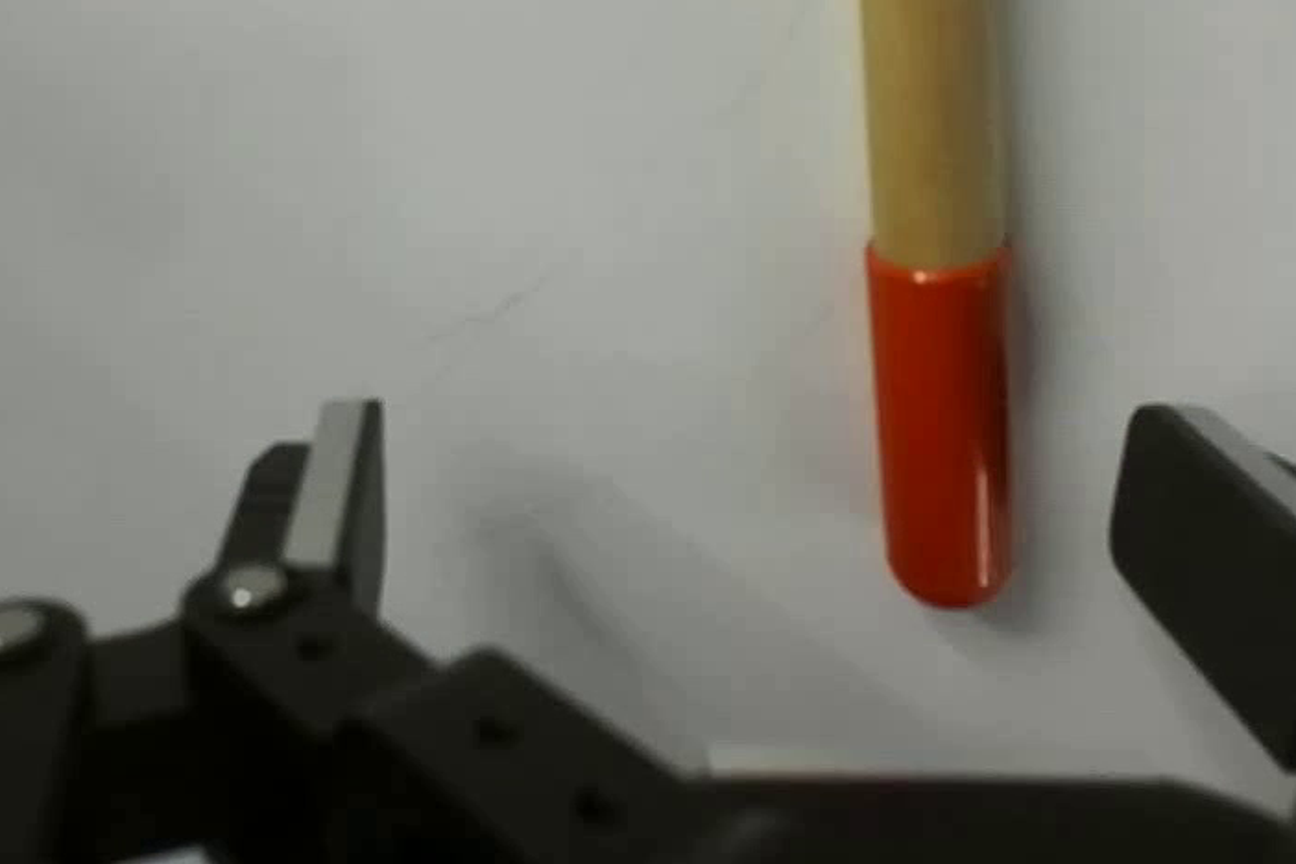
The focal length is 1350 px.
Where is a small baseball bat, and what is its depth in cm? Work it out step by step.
Position in the image: (933, 117)
Edge pixels: (863, 119), (1001, 114)
Apparent size = sqrt((1001 - 863)^2 + (119 - 114)^2) = 138 px
True size: about 1.4 cm
Depth = focal length * true size / apparent size = 1350 * 1.4 / 138 = 13.7 cm
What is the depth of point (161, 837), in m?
0.113
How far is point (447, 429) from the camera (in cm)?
17.8
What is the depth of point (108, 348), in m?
0.178
